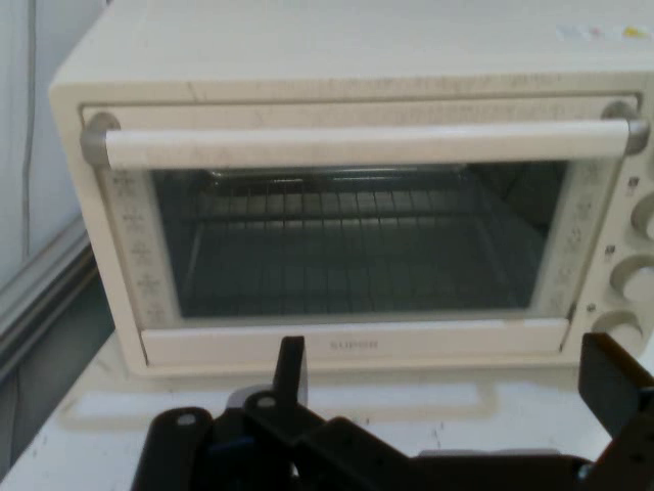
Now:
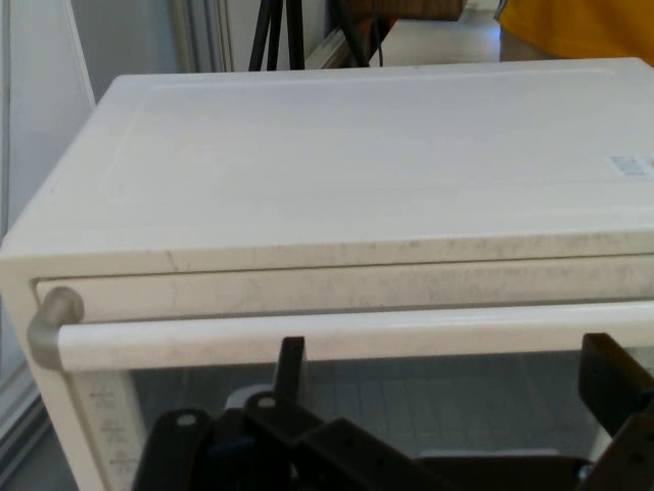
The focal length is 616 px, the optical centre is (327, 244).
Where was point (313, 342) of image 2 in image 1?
[306, 152]
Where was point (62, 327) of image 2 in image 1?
[108, 132]
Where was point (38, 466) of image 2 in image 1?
[63, 331]
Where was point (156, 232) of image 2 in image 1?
[178, 70]
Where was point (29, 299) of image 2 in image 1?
[76, 123]
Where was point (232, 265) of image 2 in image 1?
[240, 96]
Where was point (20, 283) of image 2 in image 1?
[70, 109]
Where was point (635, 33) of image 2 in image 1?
out of view
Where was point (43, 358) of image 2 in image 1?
[93, 157]
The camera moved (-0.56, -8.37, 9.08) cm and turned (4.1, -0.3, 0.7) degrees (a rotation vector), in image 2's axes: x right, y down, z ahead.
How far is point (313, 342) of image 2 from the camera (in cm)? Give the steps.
Same point in image 1: (306, 152)
Lens distortion: small
Without the rotation = (306, 152) rotated by (-4.1, 0.3, -0.7) degrees = (309, 197)
Disparity in y = 197 − 342 = -145 px
Pixels from centre = 197 − 244 = -47 px
Depth = (focal length × move down − pixels from centre × move ahead) / disparity = (616 × (-8.37) − (-47) × 9.08) / (-145) = (-5155.92 − (-426.76)) / (-145) = -4729.16 / (-145) = 32.6 cm
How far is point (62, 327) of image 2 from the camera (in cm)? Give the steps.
Same point in image 1: (108, 132)
Lens distortion: small
Without the rotation = (108, 132) rotated by (-4.1, 0.3, -0.7) degrees = (113, 180)
Disparity in y = 180 − 327 = -147 px
Pixels from centre = 180 − 244 = -64 px
Depth = (focal length × move down − pixels from centre × move ahead) / disparity = (616 × (-8.37) − (-64) × 9.08) / (-147) = (-5155.92 − (-581.12)) / (-147) = -4574.8 / (-147) = 31.1 cm
